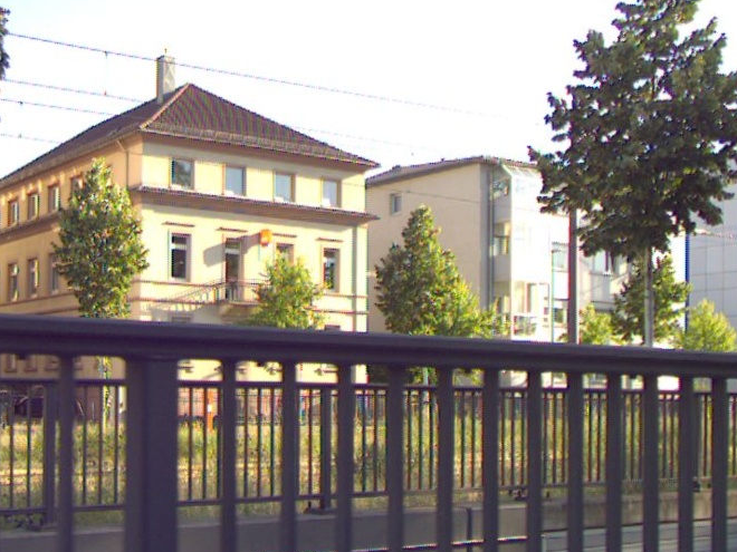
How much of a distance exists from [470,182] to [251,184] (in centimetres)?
1457

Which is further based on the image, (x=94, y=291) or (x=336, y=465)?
(x=94, y=291)

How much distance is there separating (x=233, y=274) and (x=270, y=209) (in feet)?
12.1

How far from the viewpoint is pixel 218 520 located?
25.8 feet

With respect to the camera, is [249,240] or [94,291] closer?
[94,291]

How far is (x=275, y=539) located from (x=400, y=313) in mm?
22185

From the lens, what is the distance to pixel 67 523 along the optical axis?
7178mm

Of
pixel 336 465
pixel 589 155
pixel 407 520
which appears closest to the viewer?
pixel 336 465

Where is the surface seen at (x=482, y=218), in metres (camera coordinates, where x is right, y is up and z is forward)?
(5.77, 2.88, 61.62)

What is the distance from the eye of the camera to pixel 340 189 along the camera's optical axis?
5514 centimetres

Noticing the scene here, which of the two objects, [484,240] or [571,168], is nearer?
[571,168]

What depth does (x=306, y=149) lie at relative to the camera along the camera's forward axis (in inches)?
2111

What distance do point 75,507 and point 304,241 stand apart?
45.8 metres

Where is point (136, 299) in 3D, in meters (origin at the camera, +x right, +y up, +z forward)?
(-9.98, -0.89, 46.94)

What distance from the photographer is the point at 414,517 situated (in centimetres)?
913

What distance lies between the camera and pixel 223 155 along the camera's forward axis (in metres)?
50.6

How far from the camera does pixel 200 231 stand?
162 ft

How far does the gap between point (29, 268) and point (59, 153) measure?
23.7ft

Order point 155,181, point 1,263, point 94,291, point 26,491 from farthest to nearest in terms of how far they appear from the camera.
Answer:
point 1,263 → point 155,181 → point 94,291 → point 26,491

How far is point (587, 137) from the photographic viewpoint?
1428 cm

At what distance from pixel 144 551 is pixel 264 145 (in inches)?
1785

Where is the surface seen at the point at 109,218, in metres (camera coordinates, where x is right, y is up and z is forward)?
(-5.74, 1.28, 24.10)

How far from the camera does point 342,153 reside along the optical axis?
54673 millimetres
